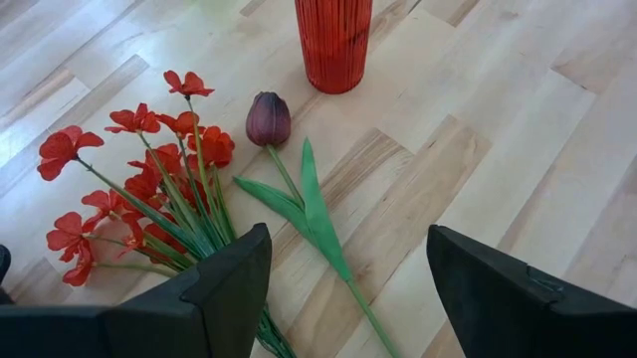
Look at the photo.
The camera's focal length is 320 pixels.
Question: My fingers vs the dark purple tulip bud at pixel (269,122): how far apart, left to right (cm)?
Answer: left 5.0

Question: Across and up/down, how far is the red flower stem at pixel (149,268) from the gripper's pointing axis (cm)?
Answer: left 13.8, down 8.7

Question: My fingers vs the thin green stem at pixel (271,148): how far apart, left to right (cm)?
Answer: left 5.0

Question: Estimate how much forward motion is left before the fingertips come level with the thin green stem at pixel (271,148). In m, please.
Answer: 0.149

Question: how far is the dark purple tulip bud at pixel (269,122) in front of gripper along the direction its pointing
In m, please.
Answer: 0.147

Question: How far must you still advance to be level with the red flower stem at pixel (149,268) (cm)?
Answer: 10.5

